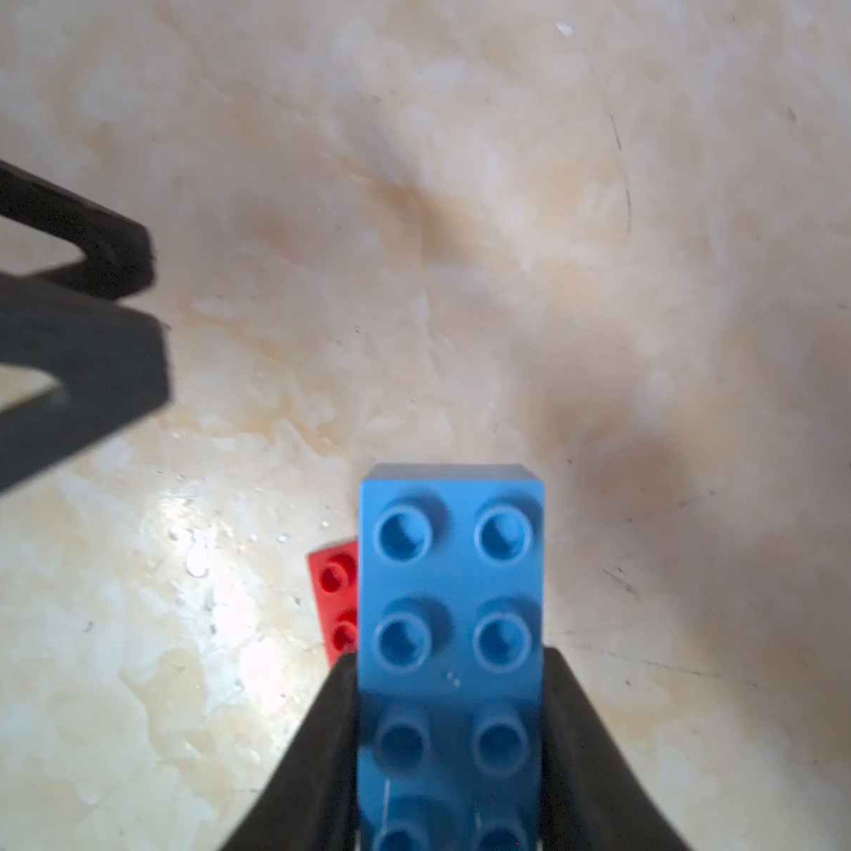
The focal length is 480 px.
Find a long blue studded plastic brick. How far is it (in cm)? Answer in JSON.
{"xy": [451, 524], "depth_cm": 8.5}
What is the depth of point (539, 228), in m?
0.19
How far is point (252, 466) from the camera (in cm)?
18.5
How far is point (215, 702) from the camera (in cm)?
17.7
